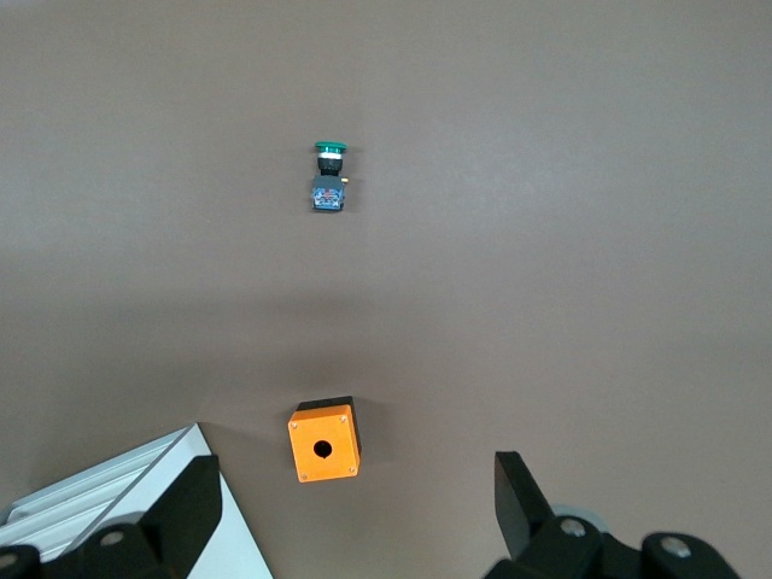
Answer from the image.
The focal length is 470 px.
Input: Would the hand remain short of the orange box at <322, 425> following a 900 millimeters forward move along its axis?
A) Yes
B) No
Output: B) No
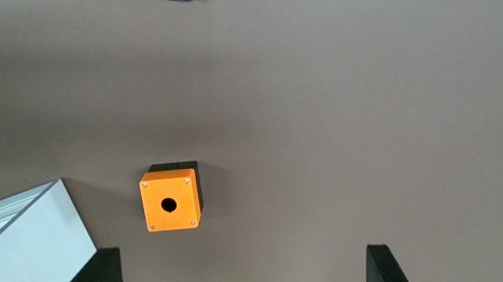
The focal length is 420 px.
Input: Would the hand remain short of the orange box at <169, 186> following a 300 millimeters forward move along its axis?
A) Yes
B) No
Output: A) Yes
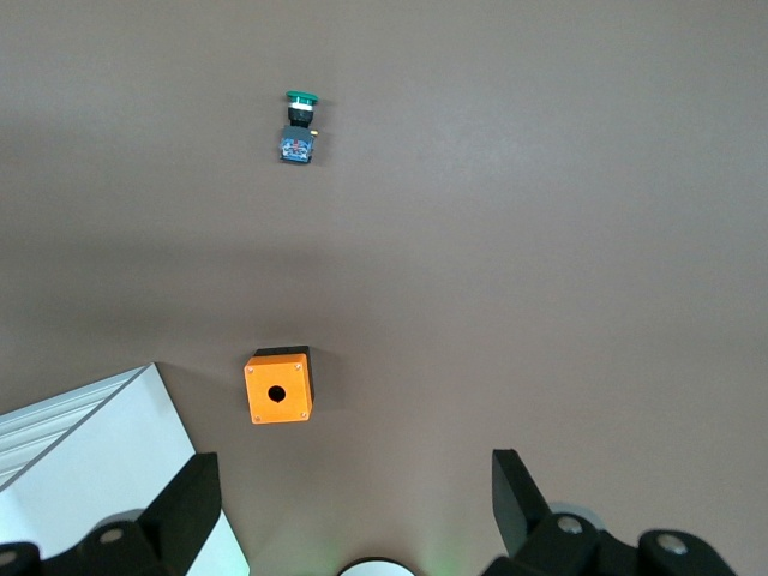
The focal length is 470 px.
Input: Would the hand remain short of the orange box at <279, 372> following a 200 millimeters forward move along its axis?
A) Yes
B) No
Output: A) Yes
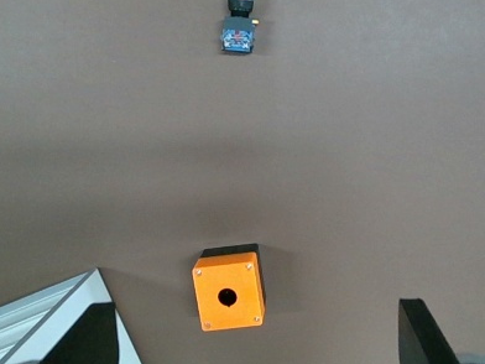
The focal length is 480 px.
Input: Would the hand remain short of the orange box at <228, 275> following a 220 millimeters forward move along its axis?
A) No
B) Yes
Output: B) Yes
